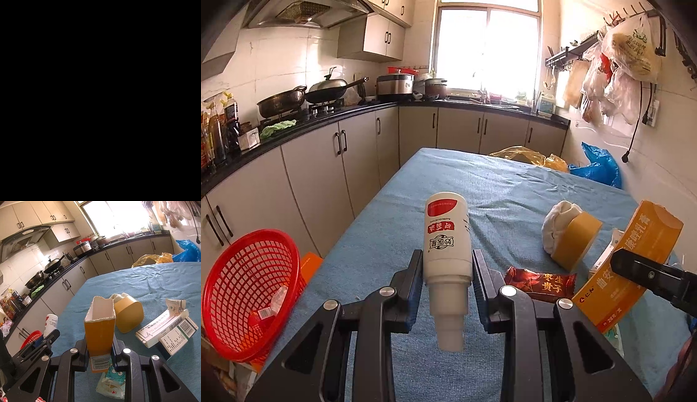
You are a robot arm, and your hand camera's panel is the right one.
Okay, the white bottle seen at <446, 235> versus the blue table seen at <418, 186>: which one's closer to the camera?
=> the white bottle
the white bottle seen at <446, 235>, width
Answer in centimetres.
=> 2.7 centimeters
